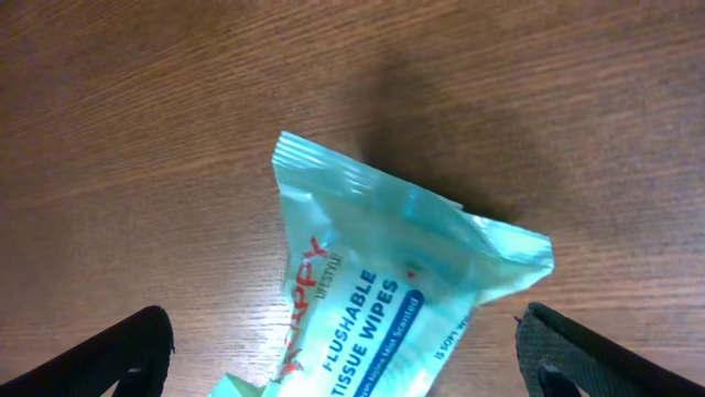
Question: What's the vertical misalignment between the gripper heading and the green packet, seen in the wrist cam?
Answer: Up: 1.9 centimetres

